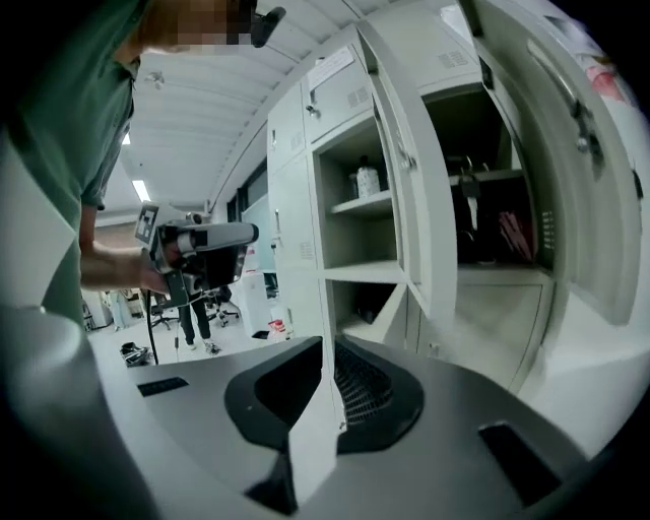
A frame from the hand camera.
Prompt: What is the distance between the camera and point 307,189? In centimeters, please. A rough figure will do.
Response: around 50 cm

Prompt: Where in the image do you see a white container, and how far from the camera (in centimeters)?
Response: 367,181, 44 cm

Prompt: Let me know the depth of point 245,231. In centimeters, please. A rough figure will do.
Response: around 18 cm

